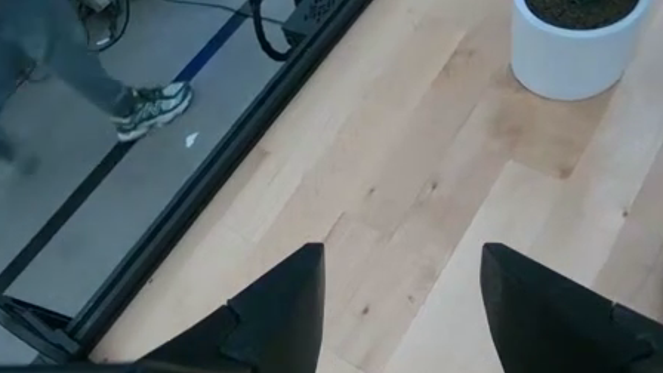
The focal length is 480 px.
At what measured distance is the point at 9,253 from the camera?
5.709 feet

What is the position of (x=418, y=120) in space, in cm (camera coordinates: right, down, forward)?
(7.6, -5.7, 41.2)

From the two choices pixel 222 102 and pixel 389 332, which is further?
pixel 222 102

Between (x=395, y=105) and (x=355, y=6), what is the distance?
12.6 centimetres

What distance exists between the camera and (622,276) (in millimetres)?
308

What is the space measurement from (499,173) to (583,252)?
0.085 metres

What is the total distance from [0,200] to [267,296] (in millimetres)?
2196

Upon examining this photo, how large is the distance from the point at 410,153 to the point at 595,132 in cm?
14.6

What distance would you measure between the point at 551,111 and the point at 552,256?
0.125 metres

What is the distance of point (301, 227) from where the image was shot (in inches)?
15.66

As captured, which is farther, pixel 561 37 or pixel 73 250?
pixel 73 250

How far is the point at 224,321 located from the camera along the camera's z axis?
0.228ft

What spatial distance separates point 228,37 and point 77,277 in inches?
41.16

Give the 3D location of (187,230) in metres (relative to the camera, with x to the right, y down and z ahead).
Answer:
(-0.126, 0.038, 0.429)

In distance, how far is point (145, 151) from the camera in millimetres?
1793

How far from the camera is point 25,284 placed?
1.663 meters

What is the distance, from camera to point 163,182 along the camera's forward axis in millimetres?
1698

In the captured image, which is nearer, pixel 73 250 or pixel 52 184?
pixel 73 250

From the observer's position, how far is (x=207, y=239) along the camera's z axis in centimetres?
41.9

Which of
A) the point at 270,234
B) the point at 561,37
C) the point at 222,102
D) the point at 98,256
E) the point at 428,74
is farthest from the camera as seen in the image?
the point at 222,102

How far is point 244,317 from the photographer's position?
2.79 inches

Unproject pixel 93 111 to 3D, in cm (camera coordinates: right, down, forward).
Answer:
(-95.2, -30.1, 198.5)

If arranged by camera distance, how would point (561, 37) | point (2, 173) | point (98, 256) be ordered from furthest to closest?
point (2, 173) > point (98, 256) > point (561, 37)
